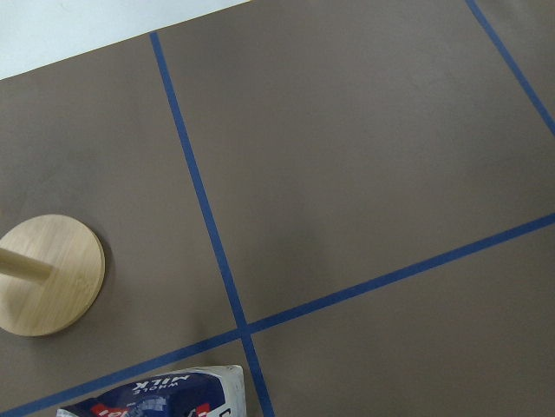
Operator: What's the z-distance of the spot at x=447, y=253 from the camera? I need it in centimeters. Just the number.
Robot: 41.6
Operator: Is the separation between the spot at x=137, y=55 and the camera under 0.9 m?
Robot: Yes
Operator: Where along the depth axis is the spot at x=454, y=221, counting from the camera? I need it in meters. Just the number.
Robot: 0.425
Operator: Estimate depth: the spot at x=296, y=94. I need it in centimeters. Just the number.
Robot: 48.5
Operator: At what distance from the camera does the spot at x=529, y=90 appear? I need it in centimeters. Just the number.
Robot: 47.0
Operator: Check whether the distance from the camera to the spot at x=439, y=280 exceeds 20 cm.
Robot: Yes
